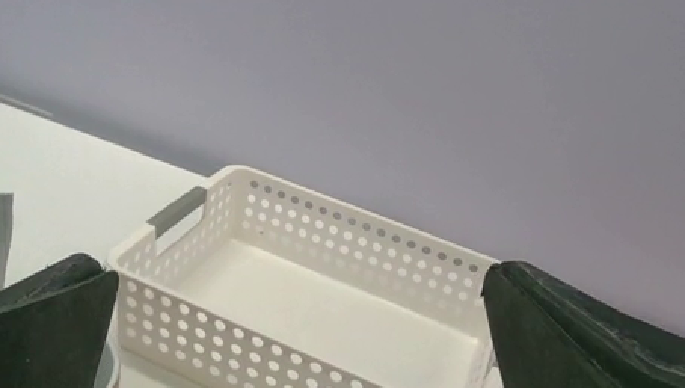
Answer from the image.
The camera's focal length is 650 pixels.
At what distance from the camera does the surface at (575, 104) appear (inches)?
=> 24.8
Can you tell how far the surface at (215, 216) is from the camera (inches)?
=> 24.4
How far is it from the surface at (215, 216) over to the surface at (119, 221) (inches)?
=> 4.4
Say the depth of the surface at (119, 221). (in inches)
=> 25.8
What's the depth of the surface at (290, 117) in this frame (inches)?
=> 29.0
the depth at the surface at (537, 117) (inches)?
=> 25.5
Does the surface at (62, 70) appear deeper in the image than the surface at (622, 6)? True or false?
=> true
